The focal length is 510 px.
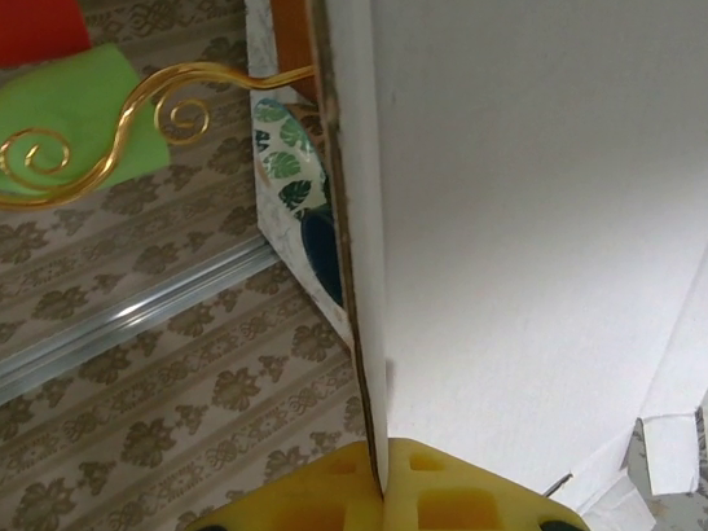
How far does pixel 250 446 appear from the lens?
28.06 inches

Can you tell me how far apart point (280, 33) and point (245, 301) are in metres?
0.49

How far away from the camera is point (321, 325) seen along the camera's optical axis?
0.82m

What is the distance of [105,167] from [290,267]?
461mm

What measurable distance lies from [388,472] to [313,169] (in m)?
0.44

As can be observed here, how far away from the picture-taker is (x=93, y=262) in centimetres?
67.2

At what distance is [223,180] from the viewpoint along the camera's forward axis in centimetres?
70.4

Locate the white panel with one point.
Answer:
(554, 198)

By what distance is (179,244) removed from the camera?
74.9 cm

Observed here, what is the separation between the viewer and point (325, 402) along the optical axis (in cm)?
75.8

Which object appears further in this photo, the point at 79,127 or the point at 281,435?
the point at 281,435

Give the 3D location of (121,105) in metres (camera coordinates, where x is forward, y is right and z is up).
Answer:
(0.308, -0.139, 0.095)

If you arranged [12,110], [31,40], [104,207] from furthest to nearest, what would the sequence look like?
[104,207], [31,40], [12,110]

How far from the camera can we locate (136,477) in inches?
26.61

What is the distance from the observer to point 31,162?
0.29m

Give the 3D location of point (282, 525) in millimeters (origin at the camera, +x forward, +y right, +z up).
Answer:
(71, -10, -37)

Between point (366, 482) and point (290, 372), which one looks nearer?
point (366, 482)

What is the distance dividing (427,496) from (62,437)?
0.77 metres
